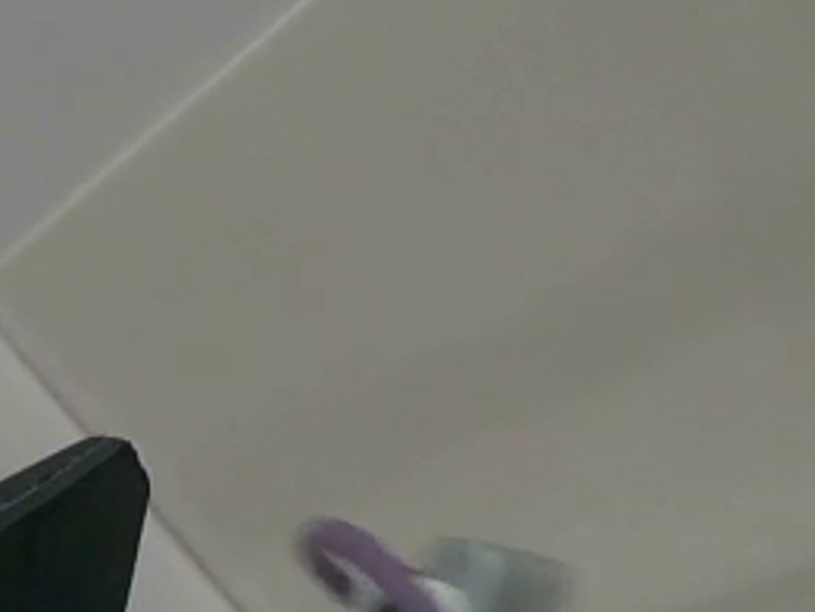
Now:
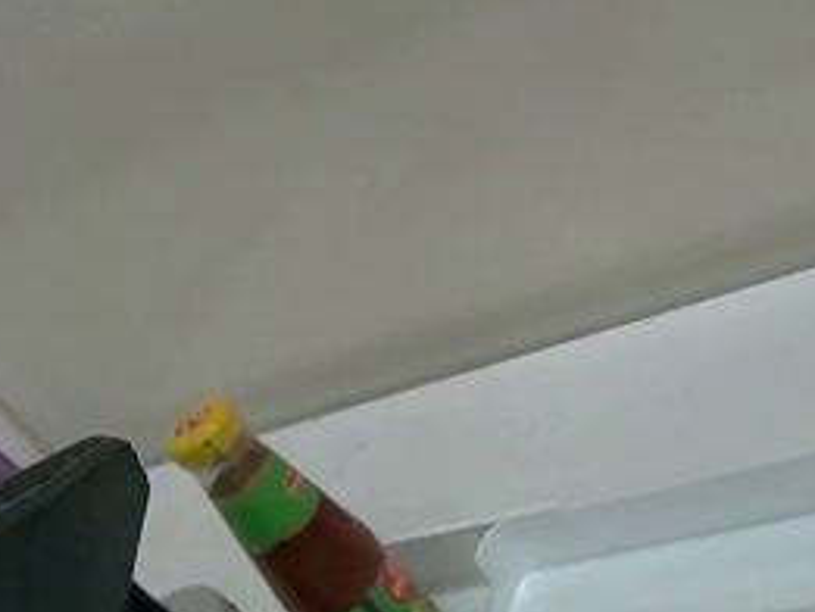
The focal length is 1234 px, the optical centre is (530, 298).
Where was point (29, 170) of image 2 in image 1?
[337, 475]
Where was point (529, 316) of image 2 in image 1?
[776, 596]
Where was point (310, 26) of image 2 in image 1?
[574, 351]
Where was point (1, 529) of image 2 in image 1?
on the gripper
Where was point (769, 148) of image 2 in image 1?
out of view
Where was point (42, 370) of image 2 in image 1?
out of view
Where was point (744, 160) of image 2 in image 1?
out of view
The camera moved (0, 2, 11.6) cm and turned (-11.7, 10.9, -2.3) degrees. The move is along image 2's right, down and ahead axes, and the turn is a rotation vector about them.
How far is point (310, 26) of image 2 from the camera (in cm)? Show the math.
Same point in image 1: (574, 351)
Lens distortion: small
Without the rotation = (574, 351) rotated by (11.7, -10.9, 2.3) degrees = (339, 93)
Disparity in y = 93 − 26 = 67 px
Pixels from centre = 93 − 298 = -205 px
Depth = (focal length × move down − pixels from centre × move ahead) ÷ disparity = (1234 × 2 − (-205) × 11.6) ÷ 67 = (2468 − (-2378)) ÷ 67 = 4846 ÷ 67 = 72.3 cm
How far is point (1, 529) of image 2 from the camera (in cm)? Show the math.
Same point in image 1: it moves with the camera, so can't triangulate
Depth by eye ≈ 11.1 cm
